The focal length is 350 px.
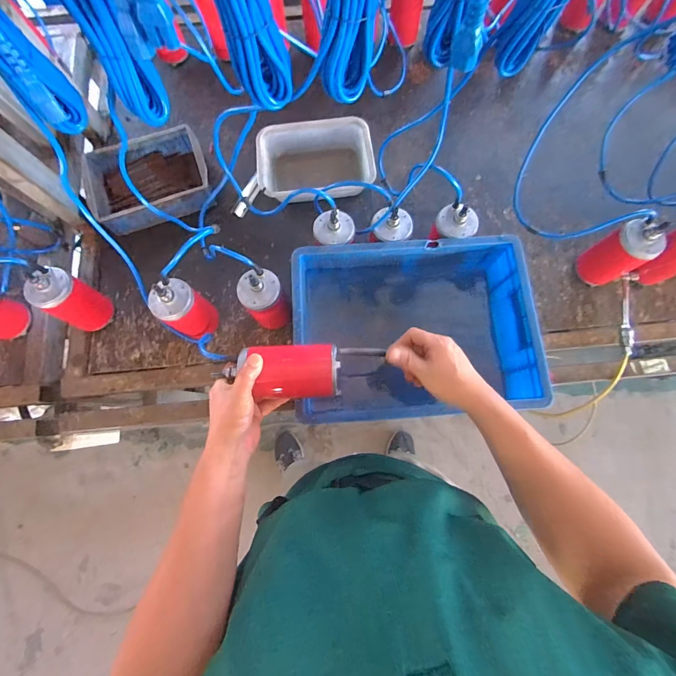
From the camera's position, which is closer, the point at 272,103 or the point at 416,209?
the point at 272,103

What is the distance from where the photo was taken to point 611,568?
36.2 cm

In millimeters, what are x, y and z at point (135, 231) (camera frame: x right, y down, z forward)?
(-445, -238, 764)

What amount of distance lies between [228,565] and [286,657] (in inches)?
8.41

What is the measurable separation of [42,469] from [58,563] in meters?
0.336

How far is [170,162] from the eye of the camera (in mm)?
793

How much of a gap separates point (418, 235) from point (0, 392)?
35.72 inches

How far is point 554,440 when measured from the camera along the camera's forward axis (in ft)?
4.409

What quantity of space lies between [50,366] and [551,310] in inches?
40.38

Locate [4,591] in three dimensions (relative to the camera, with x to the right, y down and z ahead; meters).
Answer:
(-1.187, 0.898, 1.304)

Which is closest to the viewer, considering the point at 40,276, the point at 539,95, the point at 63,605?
the point at 40,276

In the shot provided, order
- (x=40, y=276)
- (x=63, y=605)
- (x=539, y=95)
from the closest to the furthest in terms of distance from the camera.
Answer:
(x=40, y=276)
(x=539, y=95)
(x=63, y=605)

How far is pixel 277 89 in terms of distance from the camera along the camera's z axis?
0.429 meters

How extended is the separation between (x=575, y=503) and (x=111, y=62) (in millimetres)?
699

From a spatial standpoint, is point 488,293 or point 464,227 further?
point 488,293

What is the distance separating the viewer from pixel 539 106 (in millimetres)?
816

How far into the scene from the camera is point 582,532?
0.380 metres

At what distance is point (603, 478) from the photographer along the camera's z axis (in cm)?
135.4

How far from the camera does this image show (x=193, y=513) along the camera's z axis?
41.8 centimetres

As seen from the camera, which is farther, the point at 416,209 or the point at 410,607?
the point at 416,209

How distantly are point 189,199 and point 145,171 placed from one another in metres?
0.171

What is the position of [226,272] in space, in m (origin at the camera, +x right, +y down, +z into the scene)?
(-0.242, -0.146, 0.760)

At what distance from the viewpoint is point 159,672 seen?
0.332 m
